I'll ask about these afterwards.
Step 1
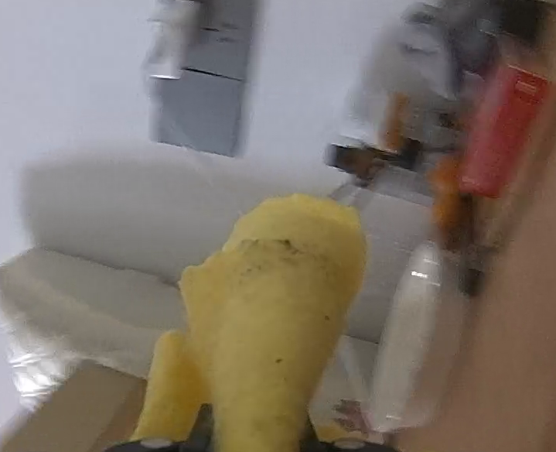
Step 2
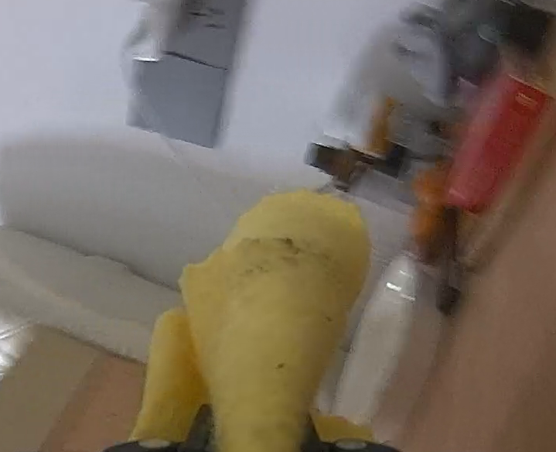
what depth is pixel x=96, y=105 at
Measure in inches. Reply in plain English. Around 21.7 inches.
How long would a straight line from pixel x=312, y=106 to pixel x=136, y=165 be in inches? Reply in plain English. They're about 7.8 inches apart.
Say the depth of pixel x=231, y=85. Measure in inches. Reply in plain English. Close to 19.9 inches.
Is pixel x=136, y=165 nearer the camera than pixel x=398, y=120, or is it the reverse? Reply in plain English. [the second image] Pixel x=398, y=120 is closer.
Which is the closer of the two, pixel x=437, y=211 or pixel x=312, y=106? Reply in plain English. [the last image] Pixel x=437, y=211.
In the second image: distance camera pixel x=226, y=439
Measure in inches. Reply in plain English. About 3.7 inches.
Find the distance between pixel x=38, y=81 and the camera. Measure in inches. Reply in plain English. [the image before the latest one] Somewhere near 22.4 inches.
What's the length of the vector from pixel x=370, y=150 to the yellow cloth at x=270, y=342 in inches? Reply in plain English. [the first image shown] Approximately 16.2 inches.
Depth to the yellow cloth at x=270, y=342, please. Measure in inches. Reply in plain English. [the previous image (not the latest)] Approximately 4.3 inches.
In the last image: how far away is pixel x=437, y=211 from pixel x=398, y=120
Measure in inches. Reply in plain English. Approximately 3.8 inches.
